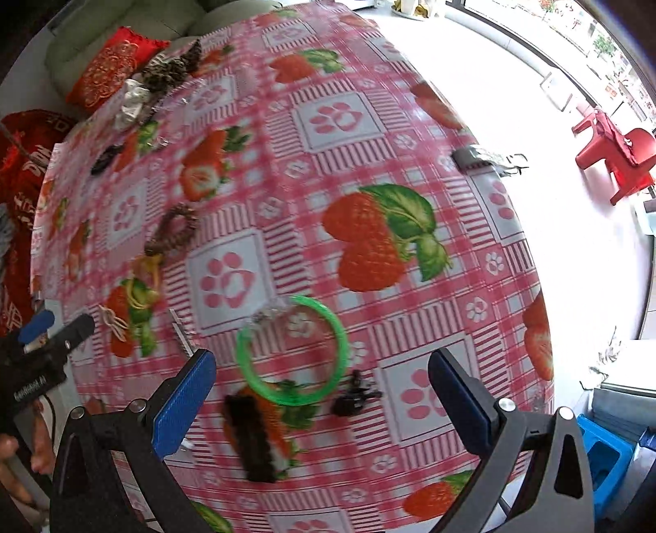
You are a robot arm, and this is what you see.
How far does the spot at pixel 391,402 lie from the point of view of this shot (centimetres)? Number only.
15.9

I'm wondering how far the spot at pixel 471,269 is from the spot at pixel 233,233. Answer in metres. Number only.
0.189

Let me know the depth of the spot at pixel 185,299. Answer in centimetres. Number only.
19.2

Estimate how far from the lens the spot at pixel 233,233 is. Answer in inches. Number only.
7.7

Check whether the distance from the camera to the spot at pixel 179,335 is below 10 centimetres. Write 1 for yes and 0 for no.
0

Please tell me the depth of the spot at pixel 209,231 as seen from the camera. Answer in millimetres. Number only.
197

